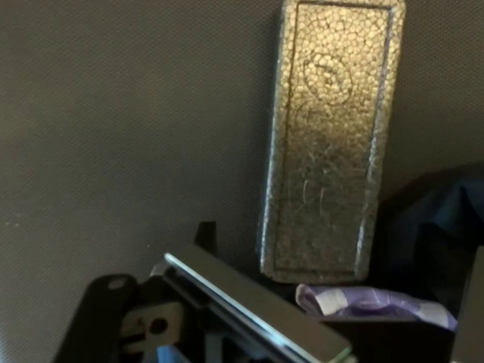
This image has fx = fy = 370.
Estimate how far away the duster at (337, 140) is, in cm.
15.1
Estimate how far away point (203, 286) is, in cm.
10.4
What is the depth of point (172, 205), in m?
0.185
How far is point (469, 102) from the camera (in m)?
0.171
